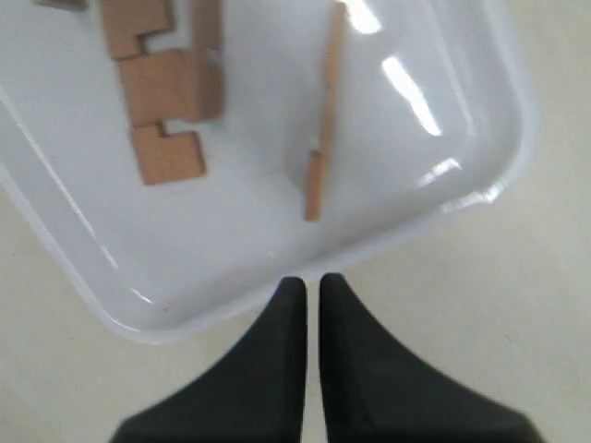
Report the depth value at the spot at pixel (542, 392). Tell me briefly.
The spot at pixel (542, 392) sits 203 mm from the camera.

The spot at pixel (437, 195) is how far from the camera? Use a full sentence.
The z-distance from the camera to the spot at pixel (437, 195) is 175 mm.

Please give distance of the spot at pixel (146, 256) from the spot at pixel (310, 185). Use a full sentence.
The estimated distance from the spot at pixel (310, 185) to the spot at pixel (146, 256) is 81 mm.

